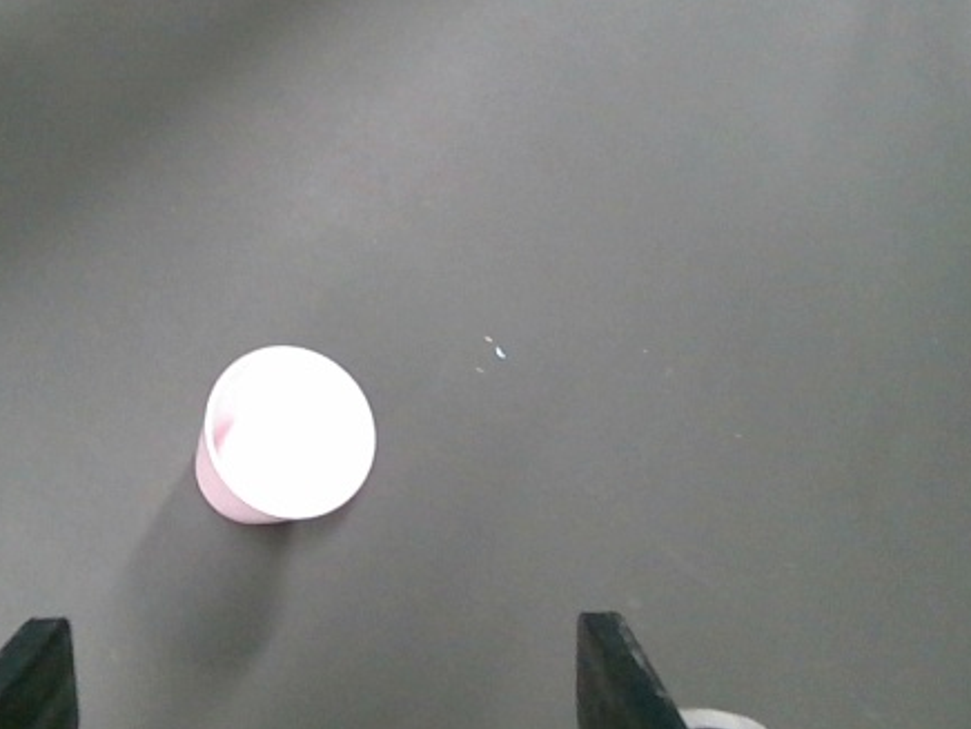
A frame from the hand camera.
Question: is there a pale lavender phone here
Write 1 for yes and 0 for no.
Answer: 0

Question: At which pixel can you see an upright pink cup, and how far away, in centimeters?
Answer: [290, 438], 39cm

